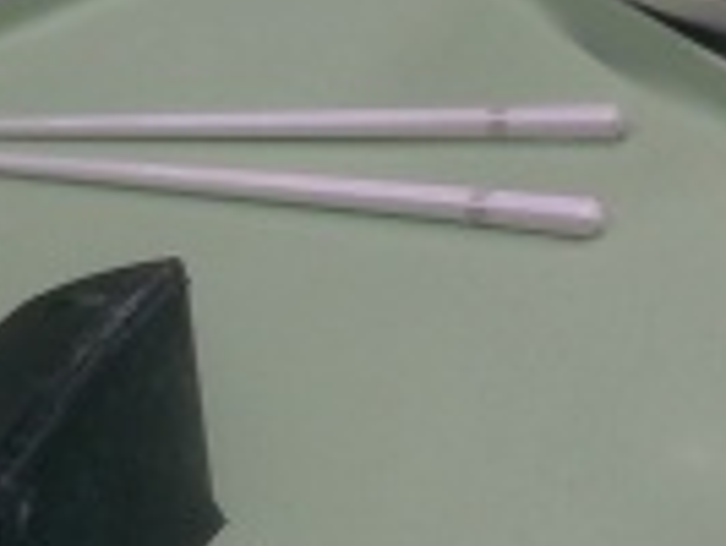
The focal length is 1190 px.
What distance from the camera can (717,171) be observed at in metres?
0.284

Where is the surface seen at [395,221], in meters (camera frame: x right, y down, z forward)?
(0.009, -0.013, 0.304)

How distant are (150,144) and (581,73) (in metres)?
0.126

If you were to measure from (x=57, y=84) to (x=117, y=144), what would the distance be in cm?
4.7

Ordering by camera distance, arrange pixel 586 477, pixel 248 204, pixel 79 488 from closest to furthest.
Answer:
pixel 79 488
pixel 586 477
pixel 248 204

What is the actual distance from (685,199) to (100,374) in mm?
213

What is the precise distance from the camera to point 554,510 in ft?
0.721

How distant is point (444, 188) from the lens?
0.983 feet

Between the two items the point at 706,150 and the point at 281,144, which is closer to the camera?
the point at 706,150

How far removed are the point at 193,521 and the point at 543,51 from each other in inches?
10.37

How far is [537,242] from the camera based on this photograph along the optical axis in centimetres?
28.3

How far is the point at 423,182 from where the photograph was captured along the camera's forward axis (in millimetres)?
313

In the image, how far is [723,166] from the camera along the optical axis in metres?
0.285

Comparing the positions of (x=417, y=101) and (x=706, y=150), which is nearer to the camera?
(x=706, y=150)

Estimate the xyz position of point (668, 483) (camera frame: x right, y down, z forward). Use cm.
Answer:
(5.7, 3.9, 21.6)

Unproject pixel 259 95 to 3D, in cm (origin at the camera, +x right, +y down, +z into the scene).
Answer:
(-2.9, -5.2, 36.9)

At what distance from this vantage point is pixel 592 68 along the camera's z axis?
13.15 inches

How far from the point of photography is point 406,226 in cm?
30.2

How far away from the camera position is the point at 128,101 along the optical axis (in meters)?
0.384

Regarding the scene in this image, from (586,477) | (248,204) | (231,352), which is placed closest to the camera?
(586,477)

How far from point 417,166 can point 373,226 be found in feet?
0.082
